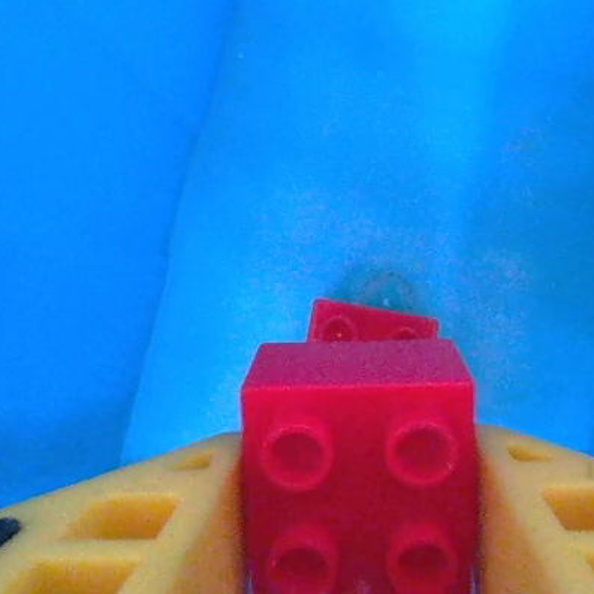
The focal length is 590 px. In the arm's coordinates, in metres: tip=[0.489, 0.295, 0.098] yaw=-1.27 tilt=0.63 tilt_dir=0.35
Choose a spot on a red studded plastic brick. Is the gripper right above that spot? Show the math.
Red studded plastic brick: at (356, 451)
Where the gripper would land: (361, 456)
Error right in the picture: about 0.000 m
Error up in the picture: about 0.004 m
Picture right, in the arm's axes = (cos(yaw), sin(yaw)) = (cos(-1.27), sin(-1.27)) = (0.296, -0.955)
Picture up, in the arm's axes = (-sin(yaw), cos(yaw)) = (0.955, 0.296)
Move = error right * picture right + error up * picture up = 0.000 * (0.296, -0.955) + 0.004 * (0.955, 0.296) = (0.004, 0.001) m
Target = tip + move = (0.489, 0.295) + (0.004, 0.001) = (0.493, 0.296) m
Distance to move = sqrt(0.004^2 + 0.001^2) = 0.004 m
Lined up (within 0.02 m)? 0.004 < 0.02, so yes
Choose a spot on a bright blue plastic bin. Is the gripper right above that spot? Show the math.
Bright blue plastic bin: at (56, 175)
Where the gripper would land: (361, 456)
Error right in the picture: about -0.057 m
Error up in the picture: about 0.050 m
Picture right, in the arm's axes = (cos(yaw), sin(yaw)) = (cos(-1.27), sin(-1.27)) = (0.296, -0.955)
Picture up, in the arm's axes = (-sin(yaw), cos(yaw)) = (0.955, 0.296)
Move = error right * picture right + error up * picture up = -0.057 * (0.296, -0.955) + 0.050 * (0.955, 0.296) = (0.031, 0.069) m
Target = tip + move = (0.489, 0.295) + (0.031, 0.069) = (0.520, 0.364) m
Distance to move = sqrt(0.031^2 + 0.069^2) = 0.076 m
Lined up (within 0.02 m)? 0.076 >= 0.02, so no
